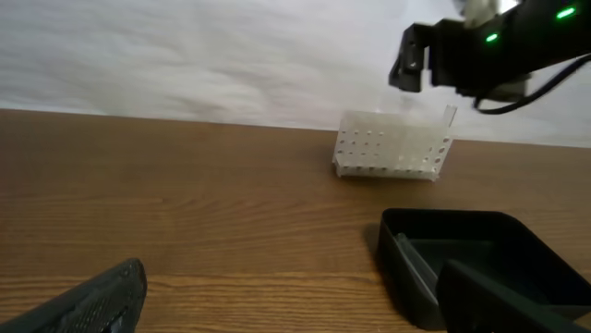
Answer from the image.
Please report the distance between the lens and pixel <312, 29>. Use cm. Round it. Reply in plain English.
In this image, the depth of pixel <312, 29> is roughly 55 centimeters.
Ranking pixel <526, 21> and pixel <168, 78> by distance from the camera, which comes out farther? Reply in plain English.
When pixel <526, 21> and pixel <168, 78> are compared by camera distance, the farther is pixel <168, 78>.
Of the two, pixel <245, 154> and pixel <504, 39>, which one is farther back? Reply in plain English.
For pixel <245, 154> versus pixel <504, 39>, the deeper object is pixel <245, 154>.
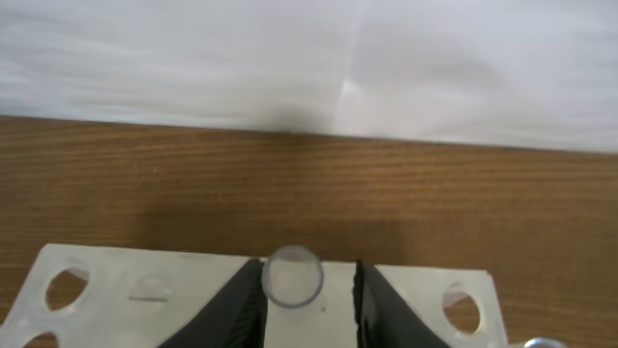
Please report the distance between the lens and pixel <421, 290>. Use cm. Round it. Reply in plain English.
In this image, the depth of pixel <421, 290> is roughly 13 centimeters.
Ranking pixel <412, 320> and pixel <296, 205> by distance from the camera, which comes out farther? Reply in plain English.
When pixel <412, 320> and pixel <296, 205> are compared by camera distance, the farther is pixel <296, 205>.
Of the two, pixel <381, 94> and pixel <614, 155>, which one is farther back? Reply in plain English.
For pixel <381, 94> versus pixel <614, 155>, the deeper object is pixel <614, 155>.
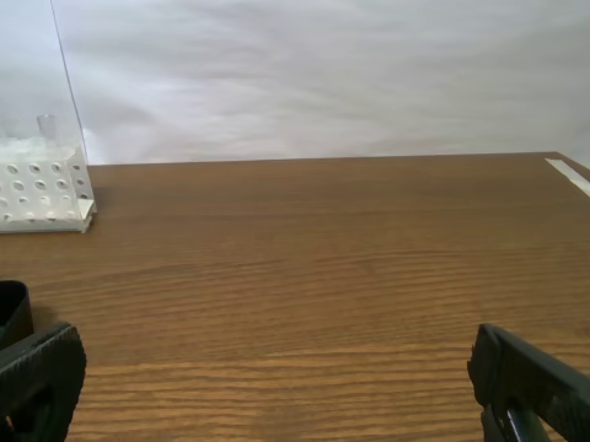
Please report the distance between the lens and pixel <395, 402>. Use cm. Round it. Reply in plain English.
In this image, the depth of pixel <395, 402> is roughly 28 centimeters.
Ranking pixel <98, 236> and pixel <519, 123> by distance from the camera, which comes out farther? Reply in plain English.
When pixel <98, 236> and pixel <519, 123> are compared by camera distance, the farther is pixel <519, 123>.
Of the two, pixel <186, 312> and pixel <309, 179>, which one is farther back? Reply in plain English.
For pixel <186, 312> versus pixel <309, 179>, the deeper object is pixel <309, 179>.
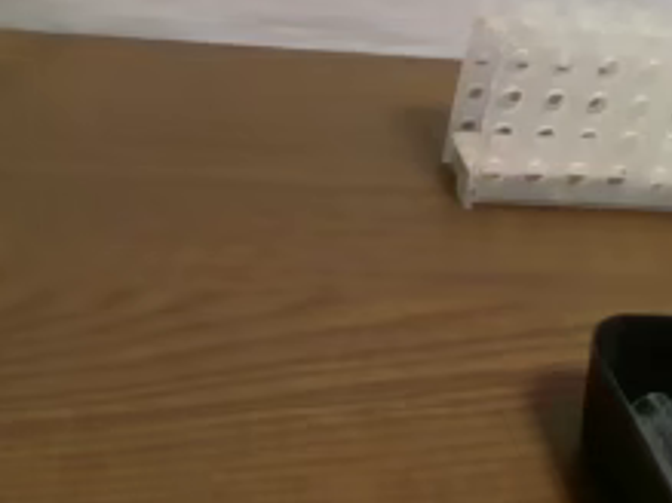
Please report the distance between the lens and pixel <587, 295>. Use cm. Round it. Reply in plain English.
In this image, the depth of pixel <587, 295> is roughly 45 centimeters.
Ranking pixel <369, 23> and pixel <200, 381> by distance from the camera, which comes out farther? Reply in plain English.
When pixel <369, 23> and pixel <200, 381> are compared by camera distance, the farther is pixel <369, 23>.
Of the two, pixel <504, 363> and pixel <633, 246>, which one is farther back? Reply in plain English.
For pixel <504, 363> versus pixel <633, 246>, the deeper object is pixel <633, 246>.
